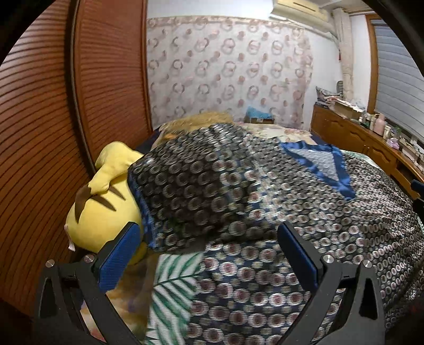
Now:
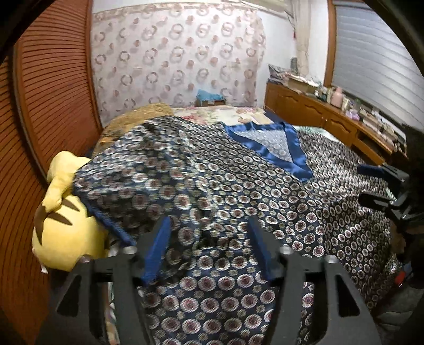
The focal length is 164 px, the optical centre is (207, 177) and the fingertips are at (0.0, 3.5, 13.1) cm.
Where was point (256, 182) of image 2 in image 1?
[308, 194]
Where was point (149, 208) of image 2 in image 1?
[214, 201]
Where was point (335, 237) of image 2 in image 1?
[370, 252]
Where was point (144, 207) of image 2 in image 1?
[207, 200]
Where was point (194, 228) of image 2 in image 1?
[257, 223]
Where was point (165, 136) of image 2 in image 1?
[230, 140]
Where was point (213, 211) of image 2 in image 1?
[273, 211]
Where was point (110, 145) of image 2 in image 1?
[173, 142]
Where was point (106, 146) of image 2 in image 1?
[168, 142]
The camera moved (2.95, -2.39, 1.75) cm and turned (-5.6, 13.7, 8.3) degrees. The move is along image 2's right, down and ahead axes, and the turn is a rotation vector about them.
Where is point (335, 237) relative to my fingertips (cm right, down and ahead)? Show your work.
Match in image 1: (370, 252)
Lens distortion: too large to triangulate
Depth ≈ 16.8 cm
Right of the camera ≈ 18.0 cm
Down from the camera ≈ 8.3 cm
Offset = (right, down, depth) − fingertips = (18.0, 8.3, 16.8) − (0.0, 3.5, 13.1) = (18.0, 4.8, 3.7) cm
Between the fingers? no
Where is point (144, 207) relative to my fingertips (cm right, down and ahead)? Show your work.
Match in image 1: (207, 200)
Lens distortion: too large to triangulate
Depth ≈ 15.6 cm
Right of the camera ≈ -6.5 cm
Down from the camera ≈ 3.0 cm
Offset = (right, down, depth) − fingertips = (-6.5, 3.0, 15.6) − (0.0, 3.5, 13.1) = (-6.5, -0.5, 2.5) cm
Between the fingers? no
